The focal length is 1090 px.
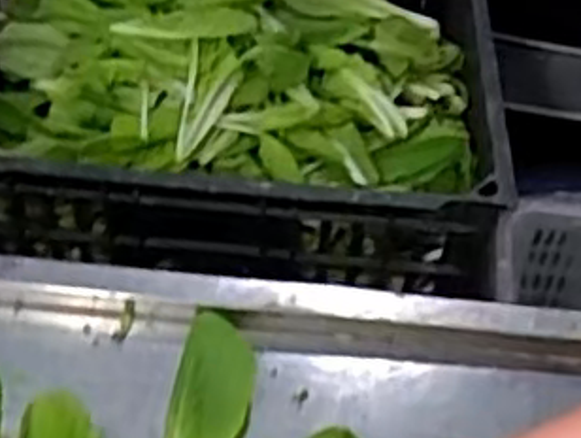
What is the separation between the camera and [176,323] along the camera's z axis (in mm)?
615

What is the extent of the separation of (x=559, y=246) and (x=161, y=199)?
64.5 cm

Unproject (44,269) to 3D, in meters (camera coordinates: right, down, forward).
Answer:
(-0.138, 0.028, 0.612)

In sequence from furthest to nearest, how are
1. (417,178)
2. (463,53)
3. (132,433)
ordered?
(463,53) > (417,178) > (132,433)

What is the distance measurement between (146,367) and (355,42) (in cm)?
41.3

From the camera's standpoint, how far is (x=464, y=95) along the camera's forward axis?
957 millimetres

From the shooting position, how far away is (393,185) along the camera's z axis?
86.4 centimetres

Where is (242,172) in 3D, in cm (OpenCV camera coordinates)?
(-3.7, -3.6, 84.3)

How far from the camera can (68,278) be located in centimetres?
61.3

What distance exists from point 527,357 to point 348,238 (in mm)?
282

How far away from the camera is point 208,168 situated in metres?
0.858

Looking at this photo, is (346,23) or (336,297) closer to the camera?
(336,297)

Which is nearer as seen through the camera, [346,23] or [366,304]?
[366,304]

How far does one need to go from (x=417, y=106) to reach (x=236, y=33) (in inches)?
6.46

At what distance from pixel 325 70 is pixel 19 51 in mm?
263

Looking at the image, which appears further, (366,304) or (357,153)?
(357,153)

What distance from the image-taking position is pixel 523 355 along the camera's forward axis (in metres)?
0.609

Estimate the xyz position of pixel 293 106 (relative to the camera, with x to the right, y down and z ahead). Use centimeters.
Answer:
(0.2, -8.8, 85.1)

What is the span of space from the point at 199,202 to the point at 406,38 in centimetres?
25.2

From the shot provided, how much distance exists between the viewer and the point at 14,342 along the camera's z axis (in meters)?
0.610

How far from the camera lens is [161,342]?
612 millimetres

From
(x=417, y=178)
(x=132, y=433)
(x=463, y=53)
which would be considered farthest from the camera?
(x=463, y=53)

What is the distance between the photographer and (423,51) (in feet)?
3.122
